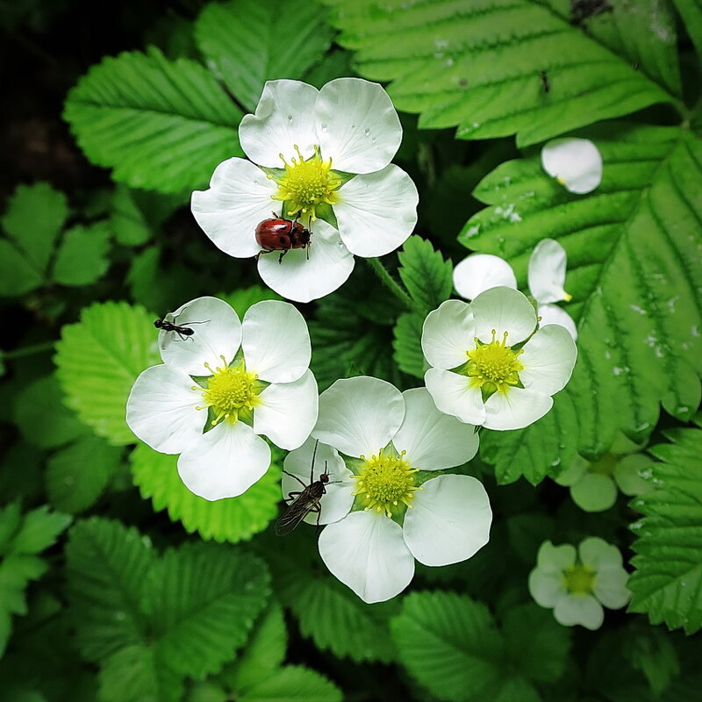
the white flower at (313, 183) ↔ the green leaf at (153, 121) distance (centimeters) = 4
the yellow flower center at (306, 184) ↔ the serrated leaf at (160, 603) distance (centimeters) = 6
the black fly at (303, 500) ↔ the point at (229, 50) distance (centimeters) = 6
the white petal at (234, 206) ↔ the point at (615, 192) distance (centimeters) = 4
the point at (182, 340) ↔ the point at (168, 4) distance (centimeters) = 8
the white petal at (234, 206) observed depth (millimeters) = 84
